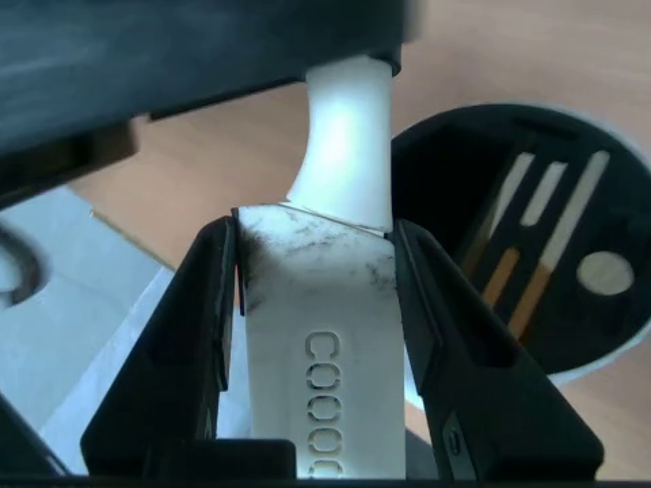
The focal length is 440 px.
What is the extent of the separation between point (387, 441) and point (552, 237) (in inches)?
5.15

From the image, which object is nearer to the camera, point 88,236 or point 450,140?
point 450,140

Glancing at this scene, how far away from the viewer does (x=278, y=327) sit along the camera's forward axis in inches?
4.96

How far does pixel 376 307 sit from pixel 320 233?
0.026 meters

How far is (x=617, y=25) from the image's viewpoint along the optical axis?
0.510 metres

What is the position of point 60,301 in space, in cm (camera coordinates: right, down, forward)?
(-75.7, 16.5, 119.2)

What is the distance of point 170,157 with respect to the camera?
1.844 feet

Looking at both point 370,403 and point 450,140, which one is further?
point 450,140

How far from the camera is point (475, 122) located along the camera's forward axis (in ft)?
0.805

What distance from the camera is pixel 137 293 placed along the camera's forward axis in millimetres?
1464

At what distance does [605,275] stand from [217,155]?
0.446m

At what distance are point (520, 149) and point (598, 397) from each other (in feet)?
0.779

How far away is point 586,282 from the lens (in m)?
0.201

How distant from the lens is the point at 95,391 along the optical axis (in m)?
1.447

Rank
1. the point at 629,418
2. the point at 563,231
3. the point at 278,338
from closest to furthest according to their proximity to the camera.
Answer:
the point at 278,338 → the point at 563,231 → the point at 629,418

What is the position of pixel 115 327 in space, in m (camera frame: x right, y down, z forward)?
(-0.721, 0.288, 1.458)

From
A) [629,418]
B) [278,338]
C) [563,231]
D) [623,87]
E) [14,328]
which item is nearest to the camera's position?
[278,338]

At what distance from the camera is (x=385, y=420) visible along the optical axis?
132 millimetres

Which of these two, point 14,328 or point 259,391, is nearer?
point 259,391

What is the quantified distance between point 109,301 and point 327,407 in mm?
1417

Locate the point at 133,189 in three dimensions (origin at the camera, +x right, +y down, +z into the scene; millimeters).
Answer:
(-249, -71, 552)

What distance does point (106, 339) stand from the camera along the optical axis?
144.2 centimetres

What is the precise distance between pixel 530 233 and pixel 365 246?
0.122 m
